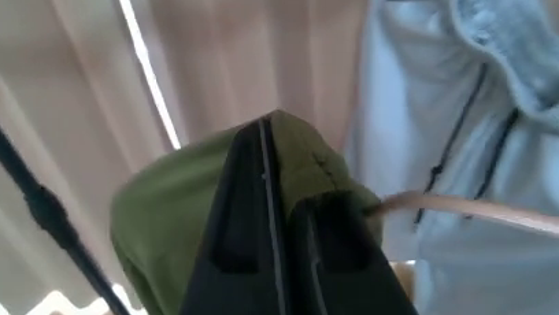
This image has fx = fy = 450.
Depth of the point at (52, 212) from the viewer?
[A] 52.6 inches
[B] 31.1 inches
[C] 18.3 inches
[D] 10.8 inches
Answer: [C]
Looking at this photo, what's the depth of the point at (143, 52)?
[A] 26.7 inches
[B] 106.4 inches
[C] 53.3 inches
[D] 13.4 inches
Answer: [A]
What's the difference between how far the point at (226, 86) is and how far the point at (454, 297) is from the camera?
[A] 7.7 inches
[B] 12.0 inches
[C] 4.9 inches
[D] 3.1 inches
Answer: [A]
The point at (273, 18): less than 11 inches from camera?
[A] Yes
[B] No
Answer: [B]
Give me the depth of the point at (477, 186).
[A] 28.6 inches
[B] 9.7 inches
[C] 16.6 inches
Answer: [C]
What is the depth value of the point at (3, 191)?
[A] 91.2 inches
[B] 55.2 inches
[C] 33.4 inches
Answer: [C]
